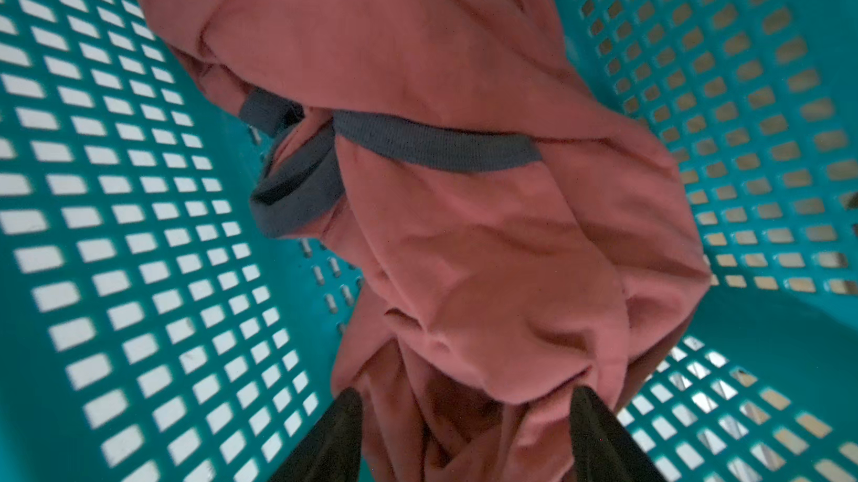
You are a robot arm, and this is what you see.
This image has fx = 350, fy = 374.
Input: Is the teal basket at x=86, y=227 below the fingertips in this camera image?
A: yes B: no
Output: B
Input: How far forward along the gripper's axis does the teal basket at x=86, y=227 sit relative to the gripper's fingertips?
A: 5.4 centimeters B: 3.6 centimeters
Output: B
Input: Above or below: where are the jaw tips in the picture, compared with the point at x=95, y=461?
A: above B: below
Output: A
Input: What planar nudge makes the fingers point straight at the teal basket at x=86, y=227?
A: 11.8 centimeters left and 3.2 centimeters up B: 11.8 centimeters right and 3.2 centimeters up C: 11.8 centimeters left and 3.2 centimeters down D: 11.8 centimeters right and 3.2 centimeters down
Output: A
